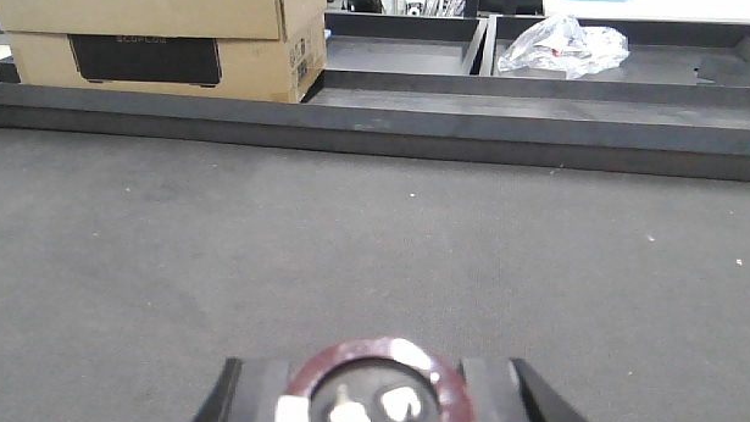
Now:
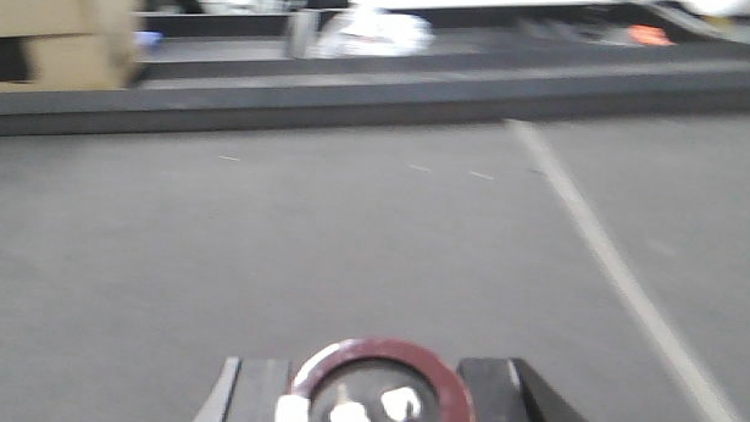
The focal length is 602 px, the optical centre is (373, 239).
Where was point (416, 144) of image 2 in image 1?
[628, 197]
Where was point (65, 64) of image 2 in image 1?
[251, 71]
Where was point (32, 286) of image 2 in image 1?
[199, 324]
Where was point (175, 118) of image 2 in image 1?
[354, 139]
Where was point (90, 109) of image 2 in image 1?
[270, 121]
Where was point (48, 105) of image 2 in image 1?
[229, 113]
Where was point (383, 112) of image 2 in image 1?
[589, 153]
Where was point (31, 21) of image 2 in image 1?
[224, 25]
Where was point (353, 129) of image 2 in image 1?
[548, 169]
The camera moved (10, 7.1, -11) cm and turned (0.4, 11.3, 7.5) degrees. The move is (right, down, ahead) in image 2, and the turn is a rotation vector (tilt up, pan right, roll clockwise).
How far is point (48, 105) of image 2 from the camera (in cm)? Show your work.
Match in image 1: (229, 113)
Lens distortion: small
Corrected for the turn = (229, 113) rotated by (-0.4, -11.3, -7.5) degrees = (79, 138)
Disparity in y = 138 - 105 = 33 px
Pixels from centre = 138 - 239 = -101 px
Depth = (focal length * move down - pixels from centre * move ahead) / disparity = (602 * 7.1 - (-101) * (-11)) / 33 = (4274.2 - 1111) / 33 = 3163.2 / 33 = 95.9 cm
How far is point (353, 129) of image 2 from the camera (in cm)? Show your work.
Match in image 1: (548, 169)
Lens distortion: small
Corrected for the turn = (548, 169) rotated by (-0.4, -11.3, -7.5) degrees = (415, 162)
Disparity in x = 415 - 353 = 62 px
Pixels from centre = 415 - 373 = 42 px
Depth = (focal length * move right - pixels from centre * move ahead) / disparity = (602 * 10 - 42 * (-11)) / 62 = (6020 - (-462)) / 62 = 6482 / 62 = 104.5 cm
